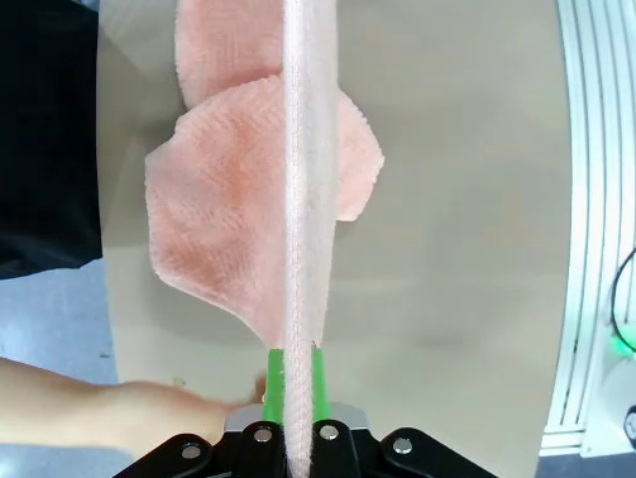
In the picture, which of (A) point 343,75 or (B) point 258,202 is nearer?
(B) point 258,202

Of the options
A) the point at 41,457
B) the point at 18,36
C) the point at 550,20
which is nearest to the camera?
the point at 18,36

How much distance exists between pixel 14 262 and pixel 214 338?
274 mm

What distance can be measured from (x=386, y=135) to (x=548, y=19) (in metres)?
0.251

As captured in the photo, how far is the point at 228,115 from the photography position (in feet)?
1.423

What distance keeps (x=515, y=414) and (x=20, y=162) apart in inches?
26.25

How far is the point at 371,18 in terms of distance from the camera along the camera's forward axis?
19.46 inches

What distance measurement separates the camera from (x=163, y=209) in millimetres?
477

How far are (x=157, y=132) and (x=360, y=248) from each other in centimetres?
29.4

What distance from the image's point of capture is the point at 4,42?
15.32 inches

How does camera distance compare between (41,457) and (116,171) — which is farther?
(41,457)

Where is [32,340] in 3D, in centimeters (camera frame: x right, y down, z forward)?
(-122.9, 43.2, 168.5)

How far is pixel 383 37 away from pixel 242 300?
0.336 metres

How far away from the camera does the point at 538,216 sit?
0.492m

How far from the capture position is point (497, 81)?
48.1 centimetres

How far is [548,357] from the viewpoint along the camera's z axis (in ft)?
1.665

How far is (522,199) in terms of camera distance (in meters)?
0.493

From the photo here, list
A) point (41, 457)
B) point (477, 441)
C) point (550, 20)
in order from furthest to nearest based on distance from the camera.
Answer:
1. point (41, 457)
2. point (477, 441)
3. point (550, 20)

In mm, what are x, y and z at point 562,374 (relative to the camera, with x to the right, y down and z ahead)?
(393, 213, 645)

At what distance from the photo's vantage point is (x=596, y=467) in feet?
4.794

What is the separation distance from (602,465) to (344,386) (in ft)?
5.310

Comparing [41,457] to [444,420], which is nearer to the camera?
[444,420]

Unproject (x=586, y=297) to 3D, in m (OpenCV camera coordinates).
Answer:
(0.414, 0.087, 0.624)
